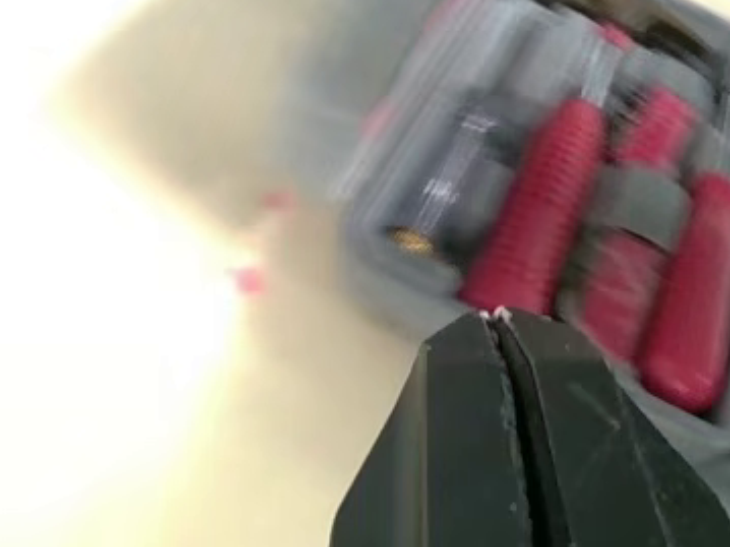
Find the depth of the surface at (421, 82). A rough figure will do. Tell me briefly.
Close to 241 mm.

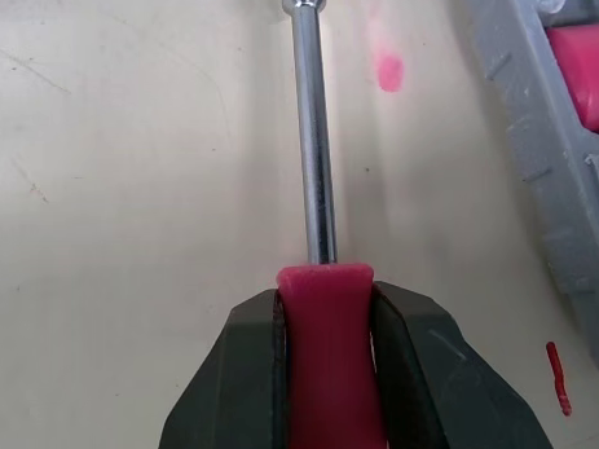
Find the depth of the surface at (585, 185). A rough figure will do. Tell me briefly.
Close to 99 mm.

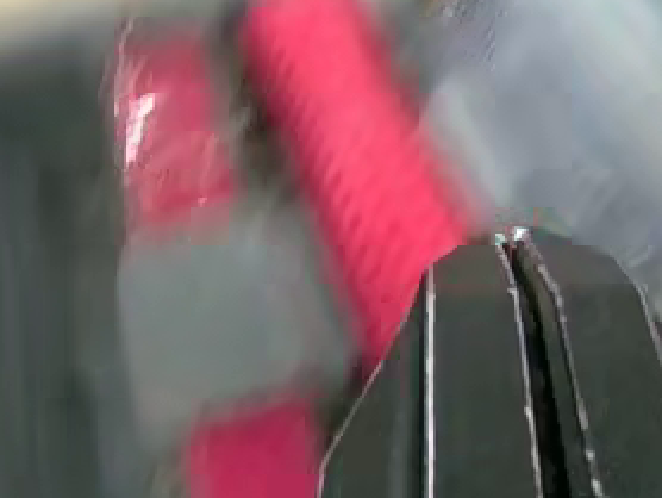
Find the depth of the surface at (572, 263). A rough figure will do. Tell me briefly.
Close to 82 mm.

